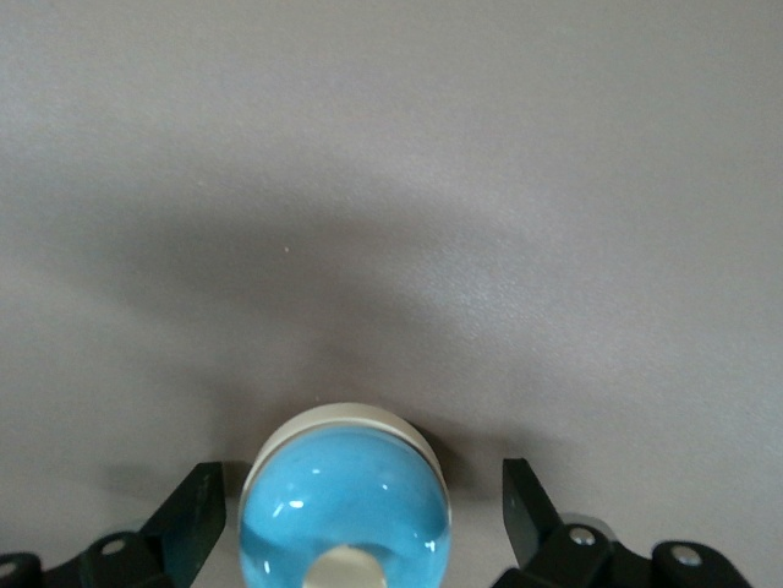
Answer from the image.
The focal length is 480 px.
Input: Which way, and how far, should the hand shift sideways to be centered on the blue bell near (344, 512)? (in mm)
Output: Left: 2 millimeters
